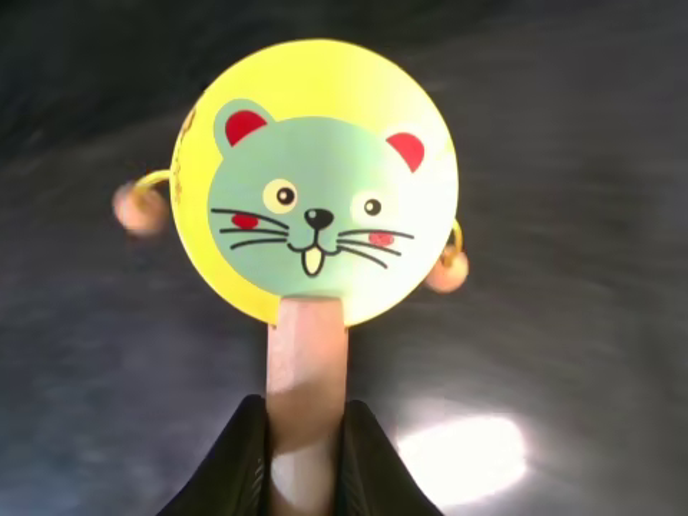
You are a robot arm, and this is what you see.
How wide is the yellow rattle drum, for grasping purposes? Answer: 5.4cm.
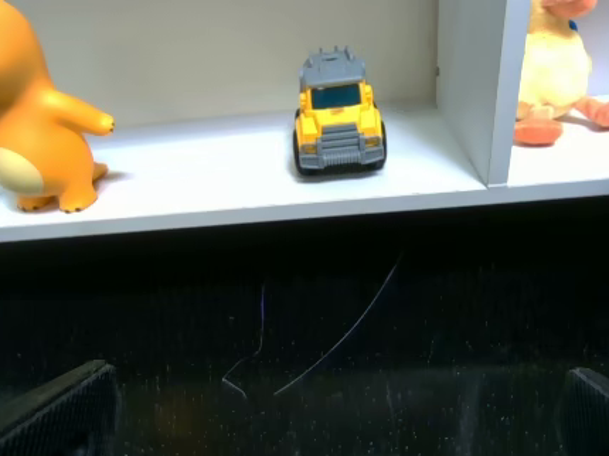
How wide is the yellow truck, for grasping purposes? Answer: 5.3cm.
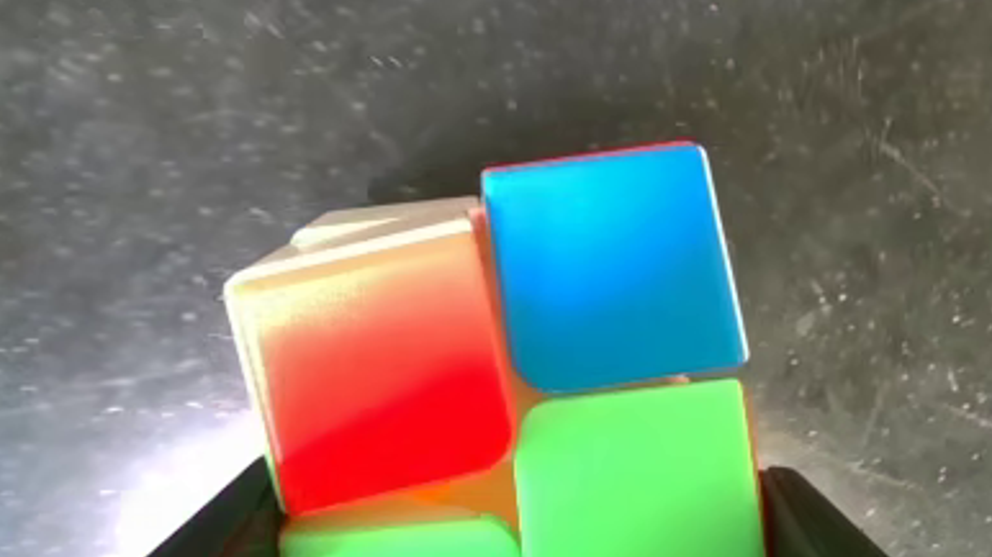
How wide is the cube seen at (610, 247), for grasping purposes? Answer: 2.5cm.
